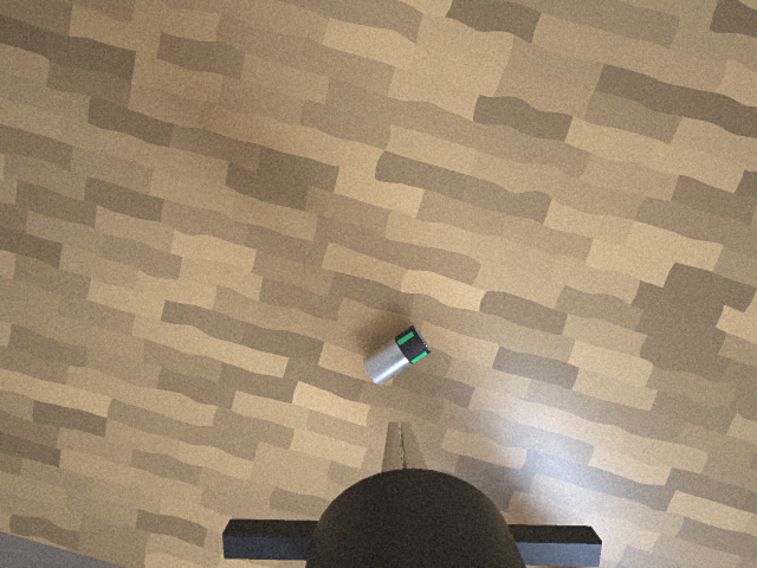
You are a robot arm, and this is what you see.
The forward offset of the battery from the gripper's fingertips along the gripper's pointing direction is 7.7 centimeters.
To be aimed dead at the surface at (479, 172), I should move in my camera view up.
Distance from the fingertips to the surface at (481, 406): 13.5 centimeters.
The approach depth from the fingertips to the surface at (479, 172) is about 10.4 centimeters.
